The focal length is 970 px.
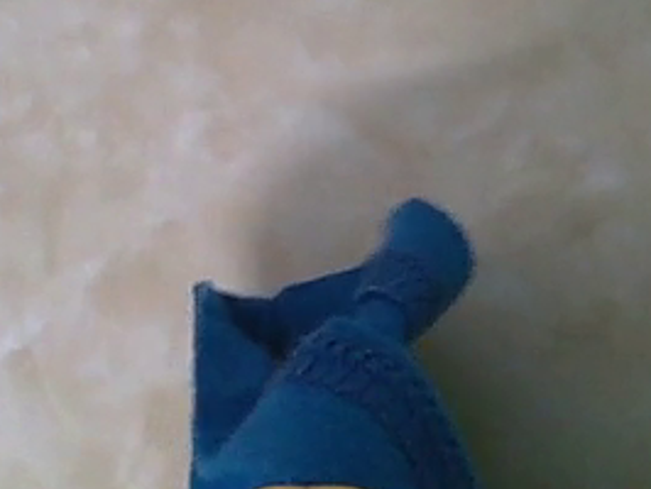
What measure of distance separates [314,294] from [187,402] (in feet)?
0.18

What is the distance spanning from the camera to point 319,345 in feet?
0.40

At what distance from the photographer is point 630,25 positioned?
157mm

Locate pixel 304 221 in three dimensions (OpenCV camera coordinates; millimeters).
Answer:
(-4, -5, 194)

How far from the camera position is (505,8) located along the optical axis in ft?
0.56

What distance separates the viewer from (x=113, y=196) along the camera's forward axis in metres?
0.23

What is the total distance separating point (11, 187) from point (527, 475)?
15.0 centimetres

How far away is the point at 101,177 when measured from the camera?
0.23 meters

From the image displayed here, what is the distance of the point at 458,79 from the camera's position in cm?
17.4

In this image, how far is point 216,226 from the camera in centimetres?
20.7

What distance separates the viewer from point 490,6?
0.560 ft

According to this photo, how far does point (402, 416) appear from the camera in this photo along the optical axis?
0.387 feet

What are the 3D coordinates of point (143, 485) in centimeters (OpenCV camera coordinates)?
(-4.1, 5.4, 22.0)

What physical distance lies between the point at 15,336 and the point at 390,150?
0.12 m

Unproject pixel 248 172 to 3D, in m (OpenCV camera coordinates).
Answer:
(-0.016, -0.015, 0.202)

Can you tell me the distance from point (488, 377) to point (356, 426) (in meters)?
0.07

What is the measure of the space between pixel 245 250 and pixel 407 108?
47 millimetres

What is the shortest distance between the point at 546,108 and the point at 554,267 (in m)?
0.03
